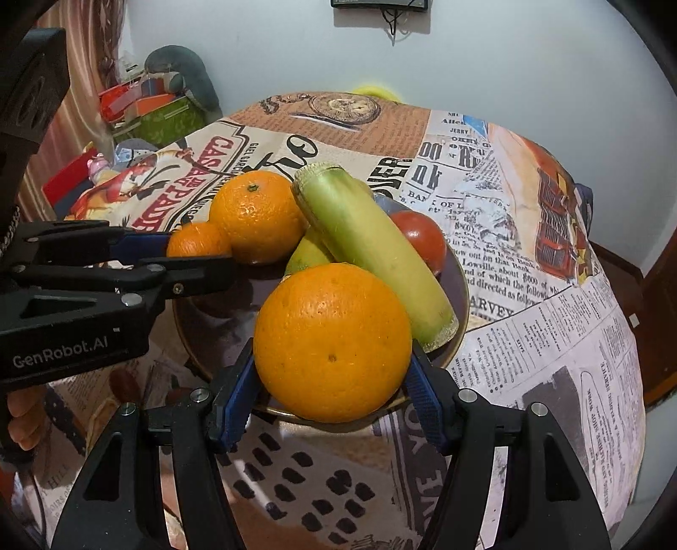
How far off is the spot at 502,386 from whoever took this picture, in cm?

approximately 12.4 centimeters

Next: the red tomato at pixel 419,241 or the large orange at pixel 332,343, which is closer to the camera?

the large orange

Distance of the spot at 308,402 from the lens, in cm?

approximately 8.5 centimeters

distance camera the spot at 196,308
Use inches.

approximately 5.6 inches

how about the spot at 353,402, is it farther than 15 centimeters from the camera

no

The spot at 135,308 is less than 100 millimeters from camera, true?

yes

